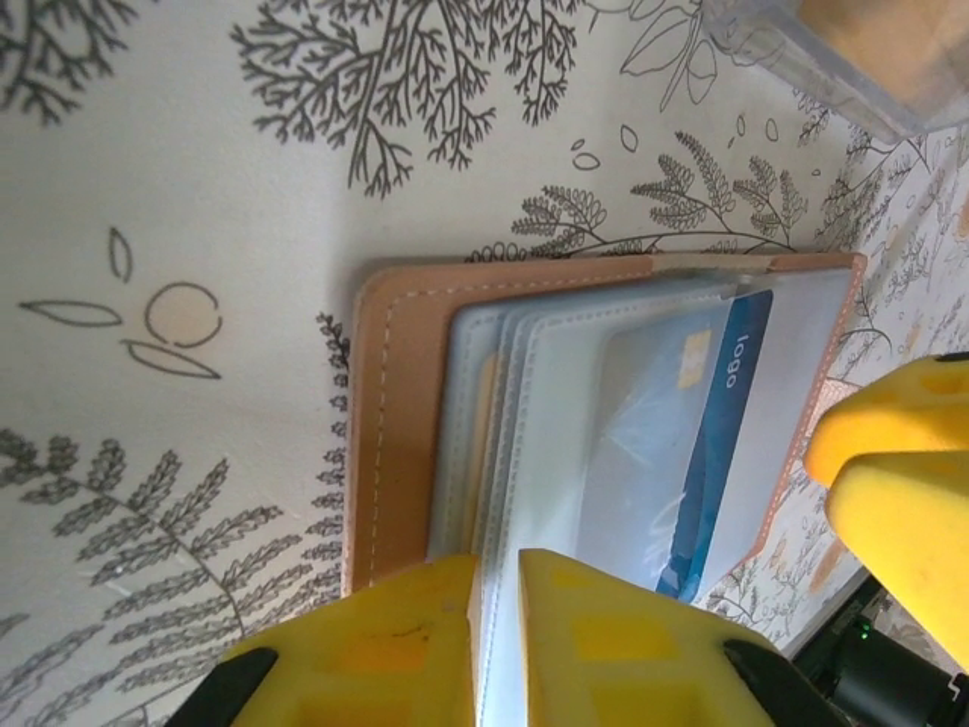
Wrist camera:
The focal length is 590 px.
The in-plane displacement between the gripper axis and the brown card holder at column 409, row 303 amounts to 1.2 centimetres to the left and 4.6 centimetres up.
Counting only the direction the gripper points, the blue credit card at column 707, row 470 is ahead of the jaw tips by 4.5 centimetres.
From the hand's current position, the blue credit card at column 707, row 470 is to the right.
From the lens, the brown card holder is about 7.6 centimetres away.
